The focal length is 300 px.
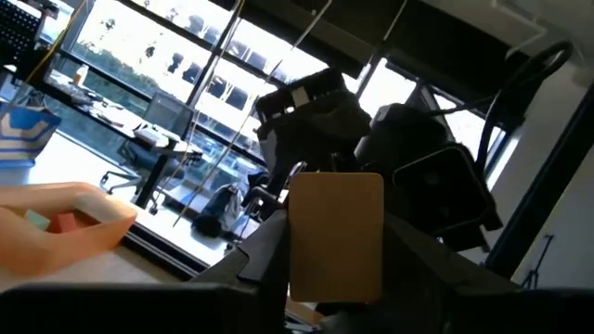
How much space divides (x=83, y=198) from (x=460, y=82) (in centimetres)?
321.0

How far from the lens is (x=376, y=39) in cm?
297.2

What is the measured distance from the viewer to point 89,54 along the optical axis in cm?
315.9

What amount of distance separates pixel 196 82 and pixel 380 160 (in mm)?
3331

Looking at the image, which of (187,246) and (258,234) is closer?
(258,234)

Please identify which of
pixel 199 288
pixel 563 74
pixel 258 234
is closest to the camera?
pixel 199 288

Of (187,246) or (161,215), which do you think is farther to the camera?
(161,215)

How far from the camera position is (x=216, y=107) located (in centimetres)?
325.8

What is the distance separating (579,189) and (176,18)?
13.917ft

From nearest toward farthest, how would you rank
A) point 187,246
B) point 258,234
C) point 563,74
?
1. point 258,234
2. point 187,246
3. point 563,74

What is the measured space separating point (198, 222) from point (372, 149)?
296.2 cm

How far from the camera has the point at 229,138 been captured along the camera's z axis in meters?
3.281

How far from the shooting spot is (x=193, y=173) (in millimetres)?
3323

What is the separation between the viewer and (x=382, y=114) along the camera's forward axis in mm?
264

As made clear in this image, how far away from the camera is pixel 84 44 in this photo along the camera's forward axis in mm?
3151

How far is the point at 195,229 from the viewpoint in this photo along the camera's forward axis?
2933 millimetres

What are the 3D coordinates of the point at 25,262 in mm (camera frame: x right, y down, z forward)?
(-346, 116, 375)

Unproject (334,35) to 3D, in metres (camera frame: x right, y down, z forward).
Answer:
(0.348, -1.346, 2.997)

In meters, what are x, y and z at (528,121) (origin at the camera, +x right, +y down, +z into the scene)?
(2.096, -0.449, 2.723)

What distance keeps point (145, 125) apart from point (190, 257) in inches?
67.16

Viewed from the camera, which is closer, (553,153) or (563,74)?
(553,153)

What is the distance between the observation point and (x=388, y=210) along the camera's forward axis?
0.185 meters

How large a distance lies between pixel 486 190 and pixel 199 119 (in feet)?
11.064
